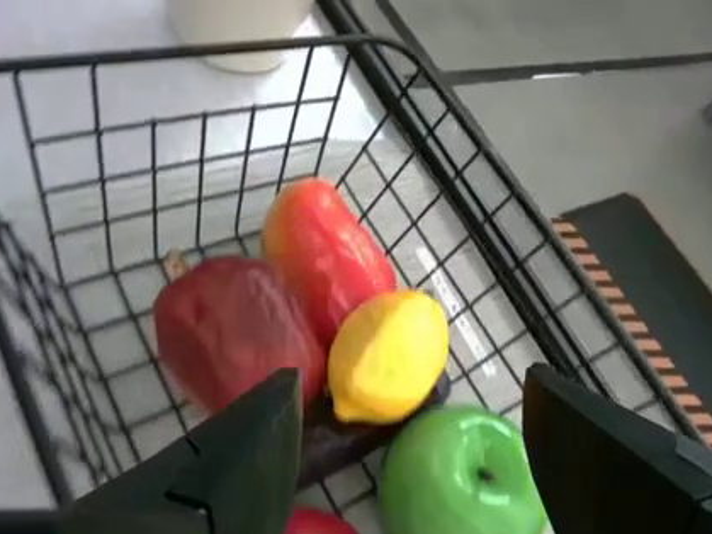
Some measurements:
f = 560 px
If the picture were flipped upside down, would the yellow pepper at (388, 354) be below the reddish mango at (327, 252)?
no

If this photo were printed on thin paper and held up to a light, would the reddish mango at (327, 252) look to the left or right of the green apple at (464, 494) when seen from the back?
right

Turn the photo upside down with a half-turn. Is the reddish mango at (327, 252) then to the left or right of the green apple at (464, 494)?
right

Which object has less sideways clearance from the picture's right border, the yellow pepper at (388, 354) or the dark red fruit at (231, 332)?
the yellow pepper

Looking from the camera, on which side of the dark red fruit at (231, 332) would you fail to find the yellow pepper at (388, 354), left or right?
left

